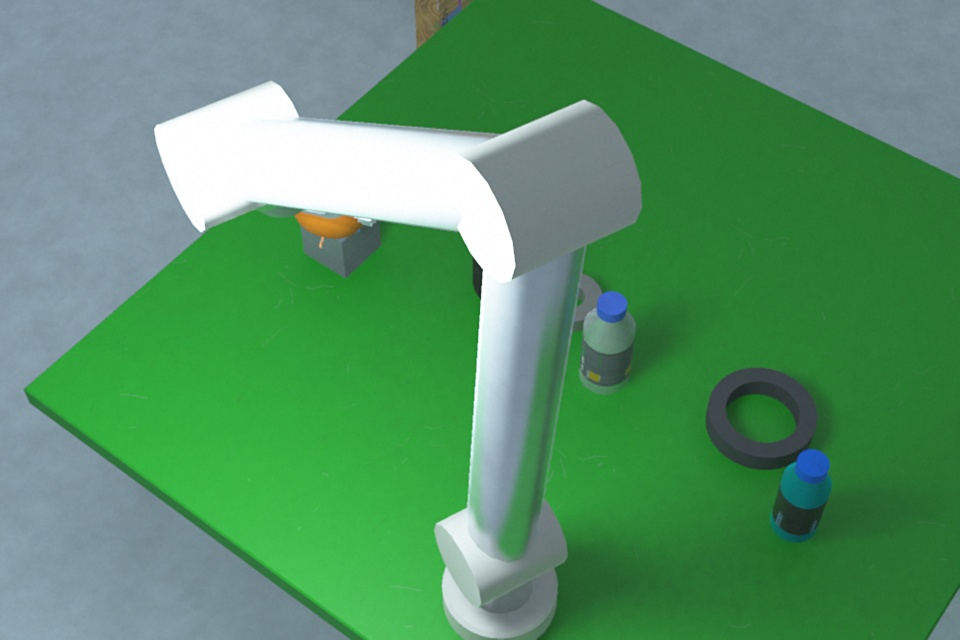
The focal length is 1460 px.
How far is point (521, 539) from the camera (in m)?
1.240
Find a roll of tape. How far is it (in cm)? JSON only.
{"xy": [771, 388], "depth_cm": 153.2}
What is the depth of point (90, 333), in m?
1.598
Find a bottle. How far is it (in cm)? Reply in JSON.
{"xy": [607, 345], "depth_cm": 147.8}
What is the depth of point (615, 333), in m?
1.473
